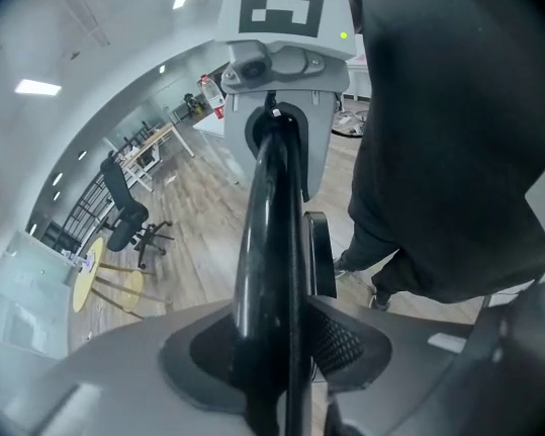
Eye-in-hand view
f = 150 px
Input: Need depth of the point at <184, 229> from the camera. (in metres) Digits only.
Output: 1.56
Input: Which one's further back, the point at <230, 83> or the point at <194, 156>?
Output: point at <194, 156>
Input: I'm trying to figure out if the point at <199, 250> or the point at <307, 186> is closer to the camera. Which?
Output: point at <307, 186>
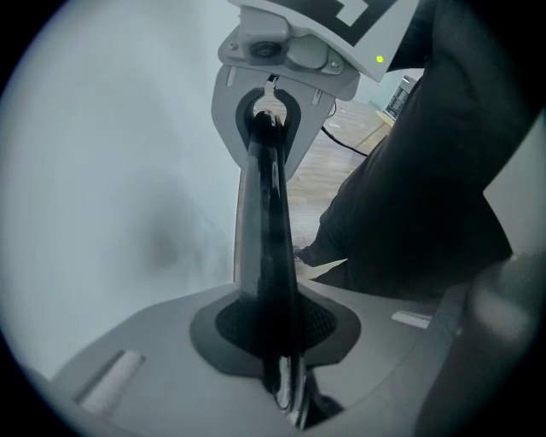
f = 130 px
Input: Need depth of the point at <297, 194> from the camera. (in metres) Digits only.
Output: 1.25
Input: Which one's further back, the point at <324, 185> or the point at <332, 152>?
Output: point at <332, 152>
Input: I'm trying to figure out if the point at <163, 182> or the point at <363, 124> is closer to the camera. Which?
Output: point at <163, 182>
